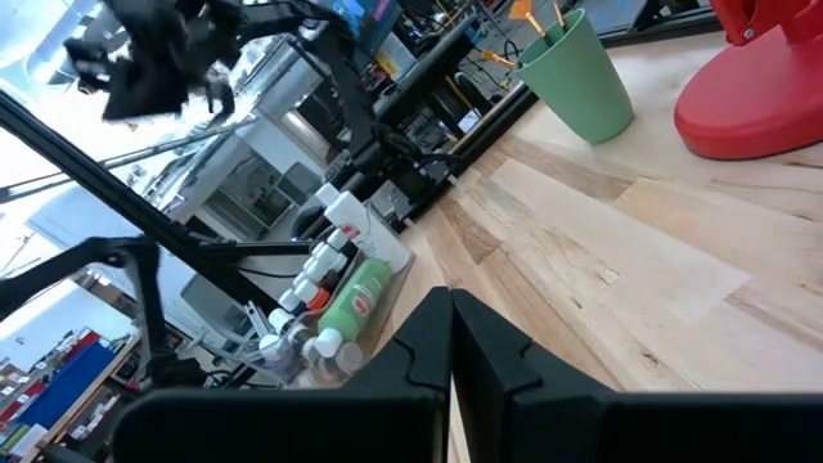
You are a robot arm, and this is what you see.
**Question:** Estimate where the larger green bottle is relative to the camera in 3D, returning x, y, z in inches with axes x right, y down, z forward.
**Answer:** (-3.5, 4.4, 20.6)

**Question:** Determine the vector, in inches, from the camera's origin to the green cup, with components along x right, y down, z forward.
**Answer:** (5.9, -6.3, 16.0)

